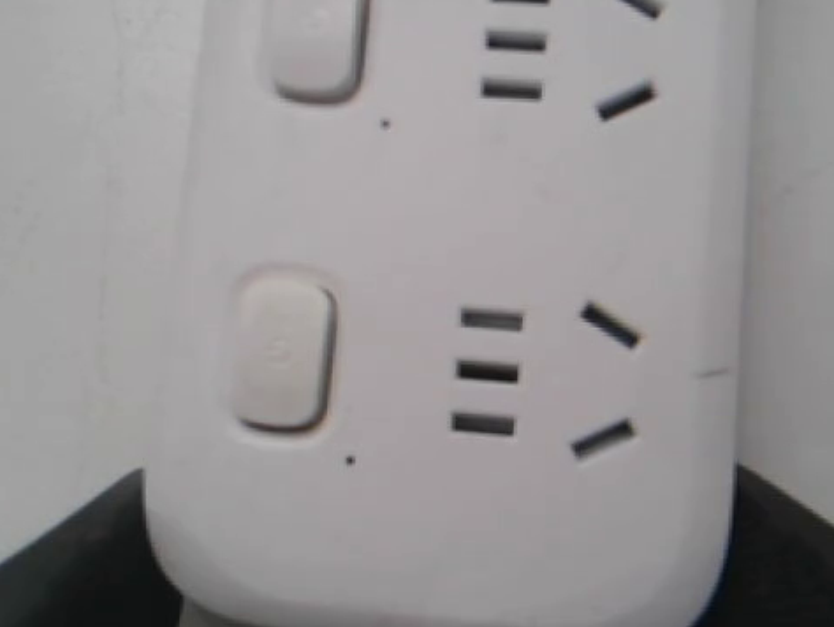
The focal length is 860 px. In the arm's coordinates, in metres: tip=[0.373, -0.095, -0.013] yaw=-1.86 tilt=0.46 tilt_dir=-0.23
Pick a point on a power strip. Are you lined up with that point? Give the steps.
Power strip: at (451, 393)
Spot straight below the gripper: (441, 565)
Gap right in the picture ≈ 0.002 m
Gap up in the picture ≈ 0.022 m
Picture right, in the arm's axes = (cos(yaw), sin(yaw)) = (cos(-1.86), sin(-1.86)) = (-0.285, -0.958)
Picture up, in the arm's axes = (-sin(yaw), cos(yaw)) = (0.958, -0.285)
Move = gap right * picture right + gap up * picture up = 0.002 * (-0.285, -0.958) + 0.022 * (0.958, -0.285) = (0.021, -0.008) m
Target = tip + move = (0.373, -0.095) + (0.021, -0.008) = (0.394, -0.103) m
Length of the move = sqrt(0.021^2 + (-0.008)^2) = 0.022 m
Lined up (within 0.02 m)? 0.022 >= 0.02, so no
